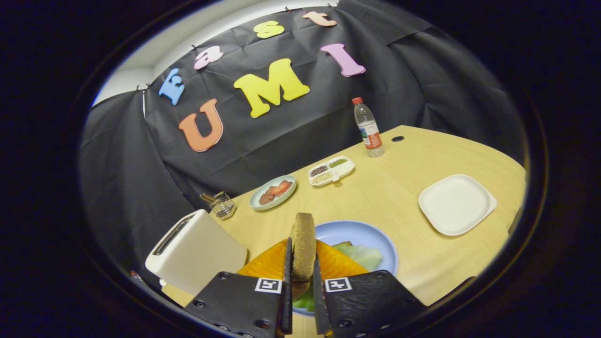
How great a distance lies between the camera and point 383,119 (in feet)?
2.526

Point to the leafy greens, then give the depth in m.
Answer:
(364, 256), 0.165 m

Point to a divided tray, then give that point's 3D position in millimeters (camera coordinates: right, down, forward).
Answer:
(331, 170), at (93, -3, 523)

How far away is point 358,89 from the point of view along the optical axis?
0.707m

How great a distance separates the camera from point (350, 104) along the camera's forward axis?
2.433 ft

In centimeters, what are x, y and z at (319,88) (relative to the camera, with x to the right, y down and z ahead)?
(8.2, -52.1, 70.8)

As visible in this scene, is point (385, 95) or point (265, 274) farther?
point (385, 95)

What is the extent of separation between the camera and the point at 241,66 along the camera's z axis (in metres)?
0.627

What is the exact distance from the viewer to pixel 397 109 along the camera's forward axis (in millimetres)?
731

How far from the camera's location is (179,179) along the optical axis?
75.1cm

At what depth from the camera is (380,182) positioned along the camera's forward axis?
1.165 ft

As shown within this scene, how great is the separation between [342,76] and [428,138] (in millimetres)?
604

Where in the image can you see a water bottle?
[369, 129]

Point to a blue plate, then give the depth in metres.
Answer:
(371, 234), 0.201 metres

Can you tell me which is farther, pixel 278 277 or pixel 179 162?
pixel 179 162

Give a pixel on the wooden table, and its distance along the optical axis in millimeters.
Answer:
(399, 197), 273 millimeters

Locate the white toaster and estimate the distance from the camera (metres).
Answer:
(195, 251), 0.158 metres

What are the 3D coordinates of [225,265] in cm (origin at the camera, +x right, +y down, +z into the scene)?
(-14.8, 20.0, 19.5)

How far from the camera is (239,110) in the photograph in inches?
28.82

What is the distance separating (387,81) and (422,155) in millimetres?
679

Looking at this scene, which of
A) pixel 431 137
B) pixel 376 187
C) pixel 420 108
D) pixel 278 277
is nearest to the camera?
pixel 278 277

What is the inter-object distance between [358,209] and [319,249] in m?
0.219

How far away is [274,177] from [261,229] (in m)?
0.498
